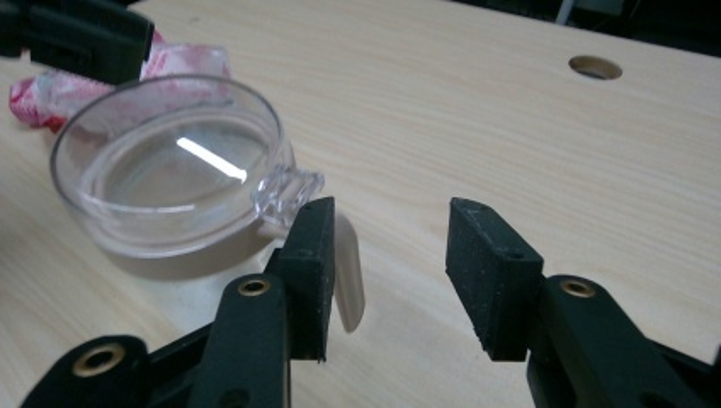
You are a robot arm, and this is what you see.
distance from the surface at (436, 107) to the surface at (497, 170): 8.8 cm.
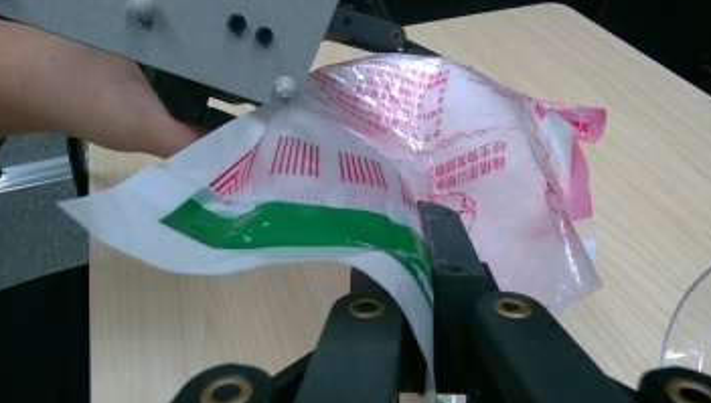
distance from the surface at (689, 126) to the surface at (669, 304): 22.7 cm.
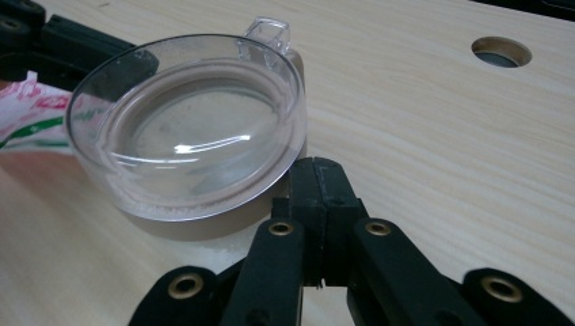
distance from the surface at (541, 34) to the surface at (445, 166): 20.5 cm.
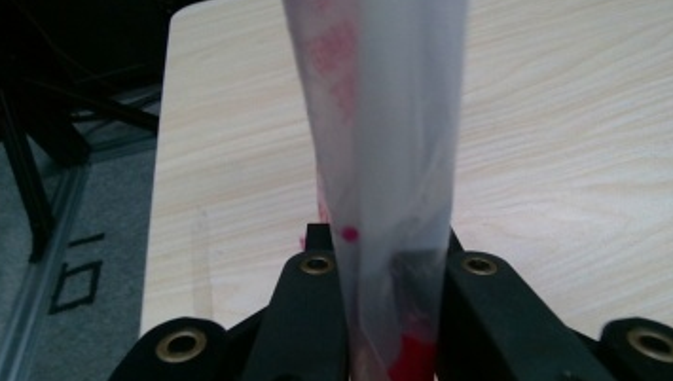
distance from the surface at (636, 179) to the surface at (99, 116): 146.4 cm.
